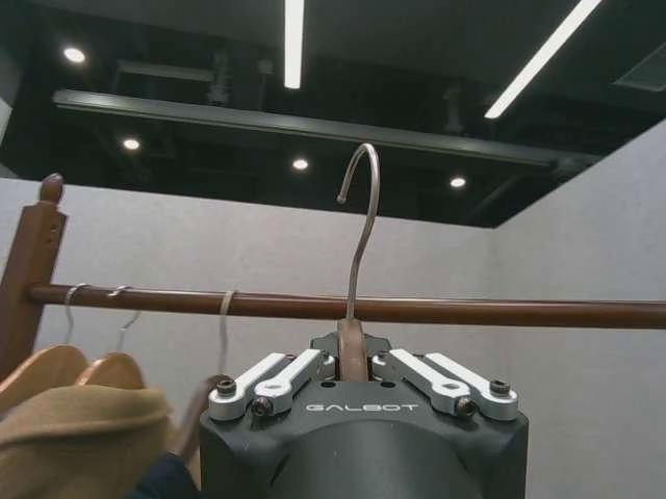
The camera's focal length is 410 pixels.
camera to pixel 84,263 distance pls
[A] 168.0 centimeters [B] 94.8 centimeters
B
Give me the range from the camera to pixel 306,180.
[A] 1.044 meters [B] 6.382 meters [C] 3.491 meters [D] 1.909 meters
C
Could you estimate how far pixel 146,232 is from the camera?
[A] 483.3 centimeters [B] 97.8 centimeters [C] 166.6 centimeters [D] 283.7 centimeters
B
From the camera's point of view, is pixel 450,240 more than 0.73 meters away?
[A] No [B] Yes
B
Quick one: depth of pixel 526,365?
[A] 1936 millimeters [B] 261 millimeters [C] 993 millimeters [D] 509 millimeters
C
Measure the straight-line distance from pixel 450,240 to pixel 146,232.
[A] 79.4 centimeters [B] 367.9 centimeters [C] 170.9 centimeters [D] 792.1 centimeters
A
